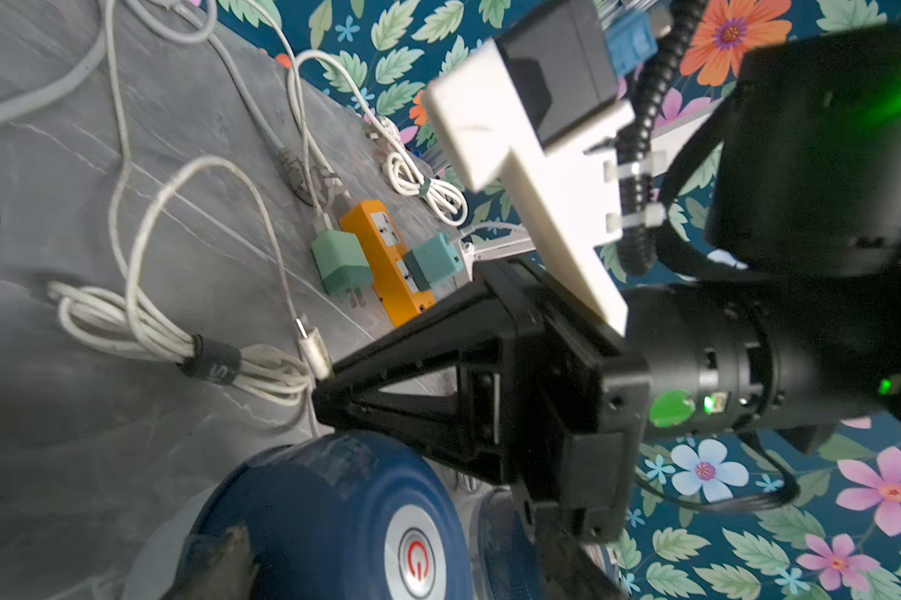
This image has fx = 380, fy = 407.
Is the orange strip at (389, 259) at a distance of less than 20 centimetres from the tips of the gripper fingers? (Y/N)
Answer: N
